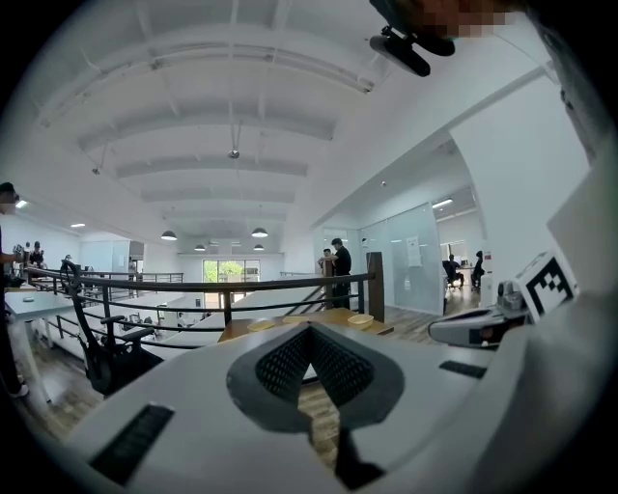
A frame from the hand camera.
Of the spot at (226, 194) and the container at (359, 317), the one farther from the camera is the spot at (226, 194).
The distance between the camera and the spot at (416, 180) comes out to 2.64 metres.
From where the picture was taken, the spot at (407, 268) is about 3.18 metres away.
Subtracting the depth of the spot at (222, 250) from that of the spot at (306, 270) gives -1.26 metres.
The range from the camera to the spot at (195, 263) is 5.87 metres.
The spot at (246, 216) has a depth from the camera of 5.49 metres.
